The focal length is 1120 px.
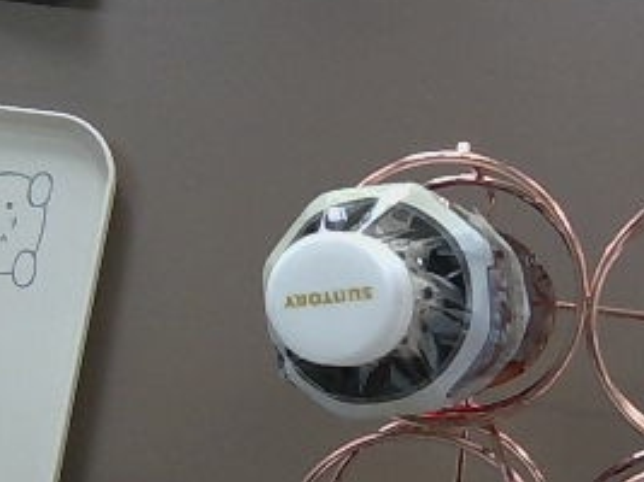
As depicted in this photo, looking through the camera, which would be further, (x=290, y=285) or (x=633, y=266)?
(x=633, y=266)

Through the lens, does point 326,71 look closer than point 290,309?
No

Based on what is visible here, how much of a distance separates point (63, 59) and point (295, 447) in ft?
0.79

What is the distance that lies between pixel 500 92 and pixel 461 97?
20mm

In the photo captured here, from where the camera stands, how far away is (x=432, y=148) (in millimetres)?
575

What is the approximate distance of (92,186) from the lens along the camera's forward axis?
59.8 centimetres

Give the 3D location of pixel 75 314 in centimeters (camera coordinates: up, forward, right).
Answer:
(-3.8, 58.4, -12.3)

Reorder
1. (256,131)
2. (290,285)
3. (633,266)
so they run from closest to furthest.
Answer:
(290,285) < (633,266) < (256,131)

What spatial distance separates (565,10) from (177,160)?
8.49 inches

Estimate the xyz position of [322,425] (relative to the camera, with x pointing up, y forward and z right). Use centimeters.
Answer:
(-9.1, 55.4, 0.0)

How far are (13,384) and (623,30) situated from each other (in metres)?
0.36

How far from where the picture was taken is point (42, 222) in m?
0.60

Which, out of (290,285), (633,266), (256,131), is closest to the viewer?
(290,285)

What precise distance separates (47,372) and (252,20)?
0.688 feet

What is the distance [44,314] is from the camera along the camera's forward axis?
58.7cm

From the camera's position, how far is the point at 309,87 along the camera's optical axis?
0.59m

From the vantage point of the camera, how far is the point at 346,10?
59.9cm

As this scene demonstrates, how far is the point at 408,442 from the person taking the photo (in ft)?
1.79

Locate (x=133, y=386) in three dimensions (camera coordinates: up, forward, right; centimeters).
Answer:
(-7.3, 57.3, -9.3)

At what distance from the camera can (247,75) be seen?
600 mm

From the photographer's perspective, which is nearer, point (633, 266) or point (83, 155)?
point (633, 266)

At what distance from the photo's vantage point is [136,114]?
604mm

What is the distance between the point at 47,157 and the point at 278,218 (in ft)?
0.41
